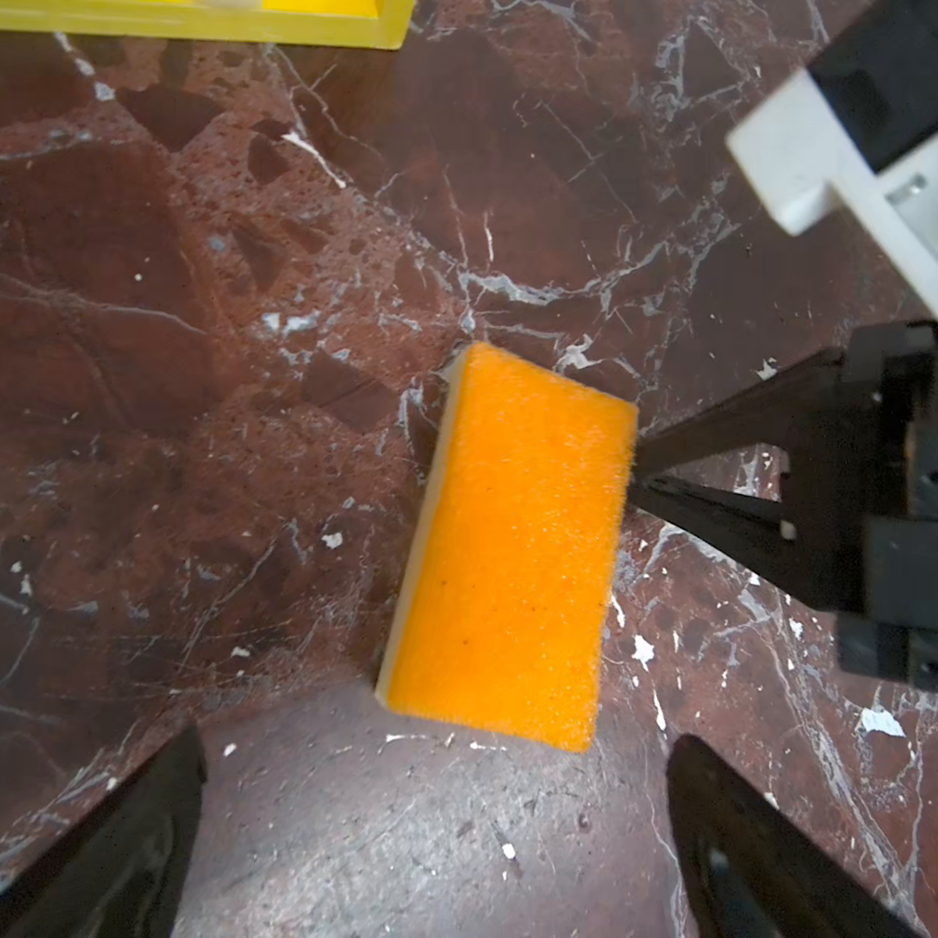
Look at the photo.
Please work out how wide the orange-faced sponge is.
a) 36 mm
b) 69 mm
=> b
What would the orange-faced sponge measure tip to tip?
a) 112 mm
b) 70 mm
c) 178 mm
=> a
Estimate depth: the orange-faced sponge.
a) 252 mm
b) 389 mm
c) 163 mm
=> c
